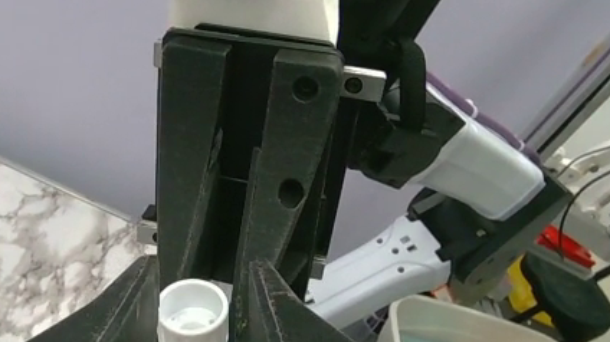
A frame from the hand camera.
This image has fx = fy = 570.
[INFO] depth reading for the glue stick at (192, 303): 15.2 cm
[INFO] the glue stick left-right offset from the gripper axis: left: 0.3 cm
